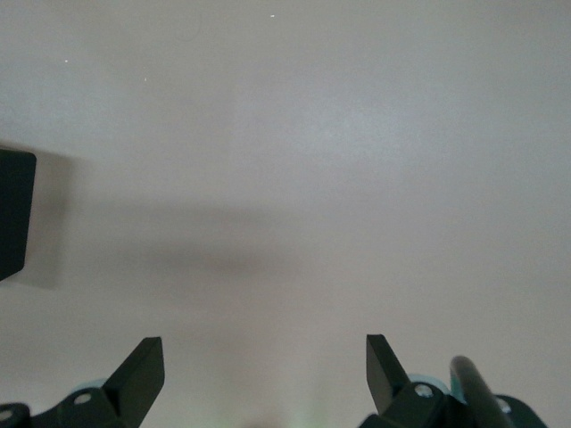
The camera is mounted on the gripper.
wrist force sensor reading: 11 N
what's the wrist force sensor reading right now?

11 N

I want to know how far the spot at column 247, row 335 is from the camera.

655 mm

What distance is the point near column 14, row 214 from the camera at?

587 mm

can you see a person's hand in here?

no, no hand in view

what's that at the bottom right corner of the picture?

a black gripper finger

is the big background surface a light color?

yes, it's pale grey

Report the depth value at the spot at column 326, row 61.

576 mm

